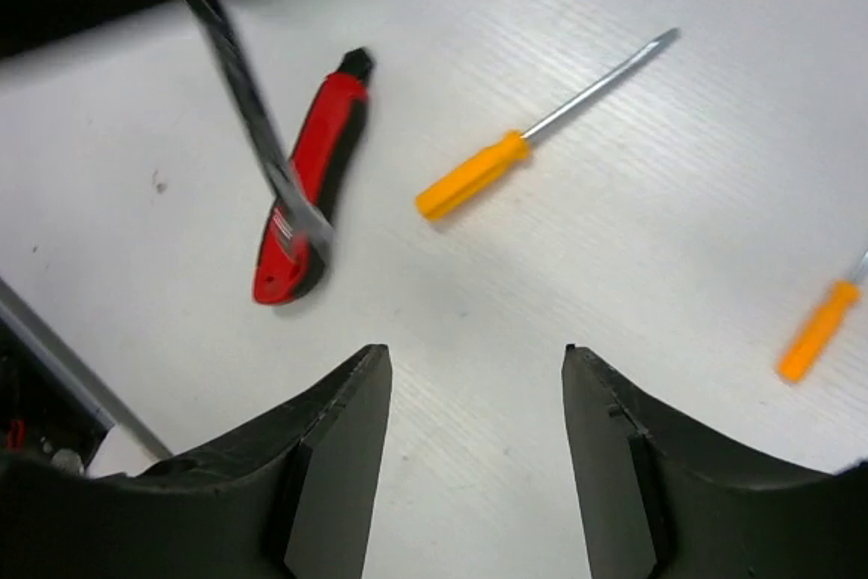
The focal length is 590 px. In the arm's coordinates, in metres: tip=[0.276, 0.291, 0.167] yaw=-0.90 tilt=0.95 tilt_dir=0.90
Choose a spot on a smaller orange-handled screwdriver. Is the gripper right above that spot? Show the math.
Smaller orange-handled screwdriver: at (826, 319)
Going straight down, the gripper lands at: (576, 334)
Error right in the image ≈ 0.113 m
Error up in the image ≈ 0.007 m
Image right, in the arm's axes = (cos(yaw), sin(yaw)) = (cos(-0.90), sin(-0.90)) = (0.622, -0.783)
Image up, in the arm's axes = (-sin(yaw), cos(yaw)) = (0.783, 0.622)
Move = error right × image right + error up × image up = 0.113 × (0.622, -0.783) + 0.007 × (0.783, 0.622) = (0.076, -0.084) m
New position = tip + move = (0.276, 0.291) + (0.076, -0.084) = (0.352, 0.207) m
Length of the move = √(0.076² + (-0.084)²) = 0.113 m
Lined up (within 0.02 m)? 0.113 ≥ 0.02, so no
